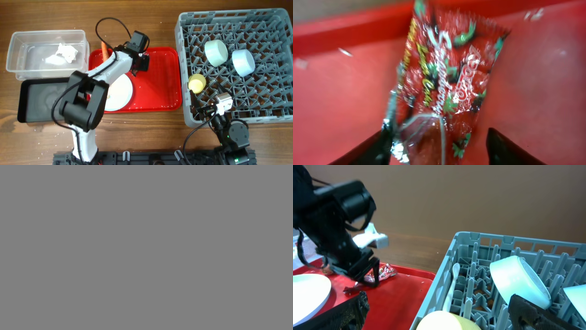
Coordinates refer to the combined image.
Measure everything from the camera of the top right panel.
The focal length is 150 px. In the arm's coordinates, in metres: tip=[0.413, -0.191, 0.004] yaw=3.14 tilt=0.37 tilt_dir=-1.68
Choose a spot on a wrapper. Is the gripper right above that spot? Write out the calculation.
Wrapper: pixel (444, 78)
Where the gripper would land: (438, 132)
Offset right in the image ≈ 0.004 m
Offset up in the image ≈ 0.036 m
Image right, in the arm's axes = (cos(yaw), sin(yaw)) = (cos(3.14), sin(3.14)) = (-1.000, 0.002)
Image up, in the arm's axes = (-sin(yaw), cos(yaw)) = (-0.002, -1.000)
Move = offset right × image right + offset up × image up = 0.004 × (-1.000, 0.002) + 0.036 × (-0.002, -1.000) = (-0.004, -0.036) m
Target = tip + move = (0.413, -0.191) + (-0.004, -0.036) = (0.409, -0.227) m
Distance to move = √((-0.004)² + (-0.036)²) = 0.036 m
Lined up (within 0.02 m)? 0.036 ≥ 0.02, so no
